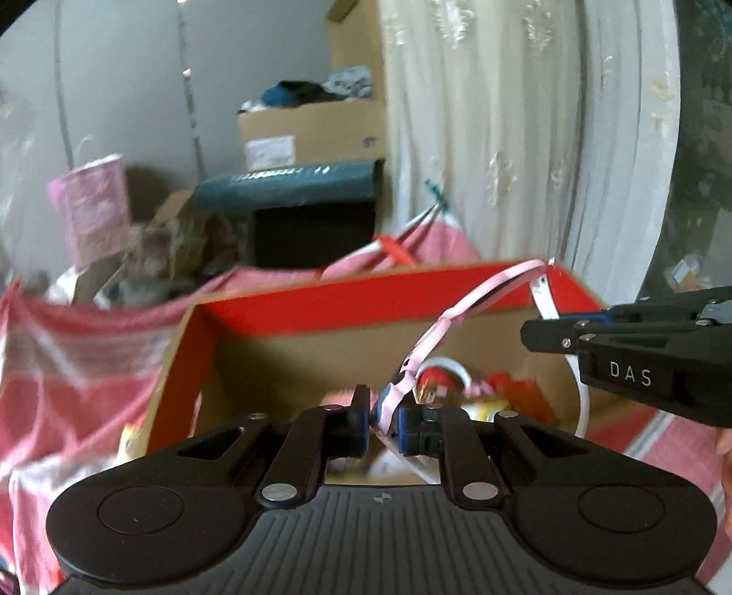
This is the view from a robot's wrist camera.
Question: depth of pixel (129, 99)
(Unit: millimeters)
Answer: 650 mm

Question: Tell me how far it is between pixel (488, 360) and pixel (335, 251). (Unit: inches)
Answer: 15.9 in

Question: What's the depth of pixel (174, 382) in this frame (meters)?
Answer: 0.298 m

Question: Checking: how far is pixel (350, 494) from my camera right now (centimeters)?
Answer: 6.1 cm

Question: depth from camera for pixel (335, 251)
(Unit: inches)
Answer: 29.2 in

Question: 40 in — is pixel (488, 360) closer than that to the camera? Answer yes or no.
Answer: yes

